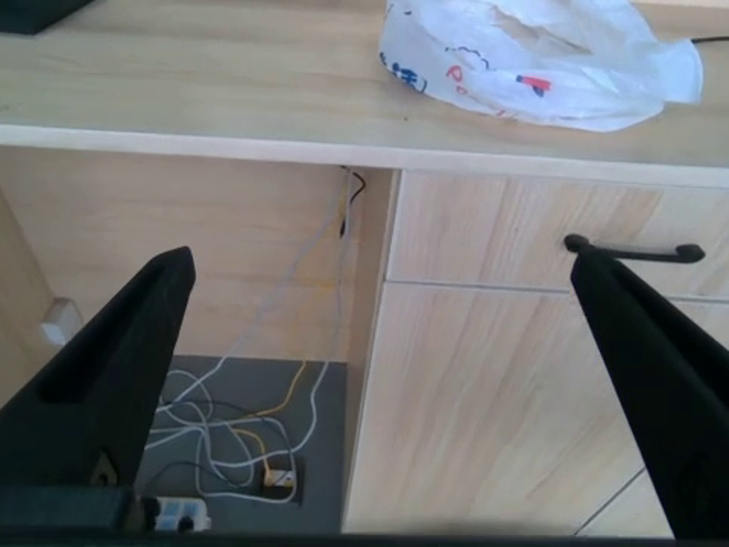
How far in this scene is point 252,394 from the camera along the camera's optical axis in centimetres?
122.9

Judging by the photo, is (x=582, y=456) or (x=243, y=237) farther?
(x=243, y=237)

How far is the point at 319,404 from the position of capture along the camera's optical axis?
1.218 metres

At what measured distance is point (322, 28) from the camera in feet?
1.921

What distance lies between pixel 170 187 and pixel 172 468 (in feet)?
2.077

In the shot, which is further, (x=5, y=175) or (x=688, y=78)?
(x=5, y=175)

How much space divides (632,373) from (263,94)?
41.8cm

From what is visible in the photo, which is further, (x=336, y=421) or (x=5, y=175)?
(x=336, y=421)

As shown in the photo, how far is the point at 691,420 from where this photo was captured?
0.284 feet

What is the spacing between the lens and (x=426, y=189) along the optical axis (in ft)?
1.367

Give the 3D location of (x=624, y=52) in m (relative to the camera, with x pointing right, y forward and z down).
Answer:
(0.197, 0.381, -0.168)

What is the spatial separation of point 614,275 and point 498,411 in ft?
1.858

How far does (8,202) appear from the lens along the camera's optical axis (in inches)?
37.77

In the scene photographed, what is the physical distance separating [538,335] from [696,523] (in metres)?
0.476

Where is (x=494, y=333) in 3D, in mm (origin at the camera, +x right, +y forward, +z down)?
(141, 542, 65)

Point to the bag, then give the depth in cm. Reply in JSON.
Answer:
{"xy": [532, 61], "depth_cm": 39.6}

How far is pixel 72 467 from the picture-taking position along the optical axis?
7.0 centimetres

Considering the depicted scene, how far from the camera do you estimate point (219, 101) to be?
0.436 meters
